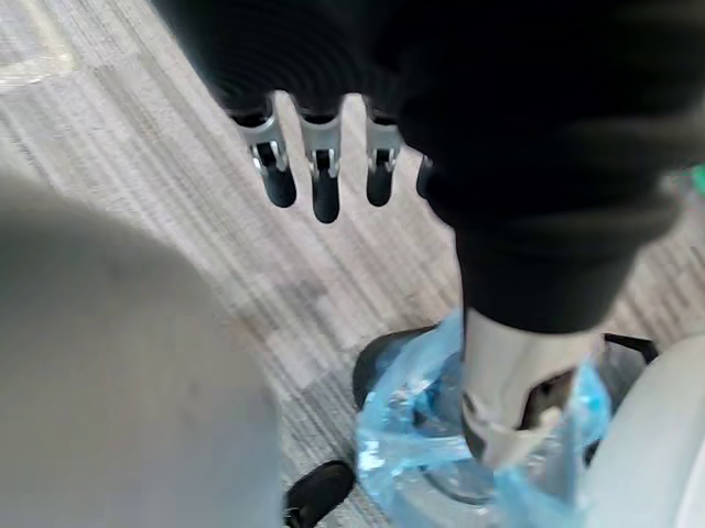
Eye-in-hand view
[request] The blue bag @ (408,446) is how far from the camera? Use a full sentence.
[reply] Measured from the camera, the blue bag @ (408,446) is 0.311 meters away.
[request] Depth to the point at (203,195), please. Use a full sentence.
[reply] The z-distance from the camera to the point at (203,195) is 0.568 meters.
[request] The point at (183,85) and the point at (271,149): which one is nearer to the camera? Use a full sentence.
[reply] Looking at the point at (183,85) and the point at (271,149), the camera sits closer to the point at (271,149).
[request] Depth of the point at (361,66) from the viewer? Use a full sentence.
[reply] The point at (361,66) has a depth from the camera of 0.062 meters.
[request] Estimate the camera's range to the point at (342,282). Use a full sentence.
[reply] The estimated depth of the point at (342,282) from the camera is 0.625 meters.
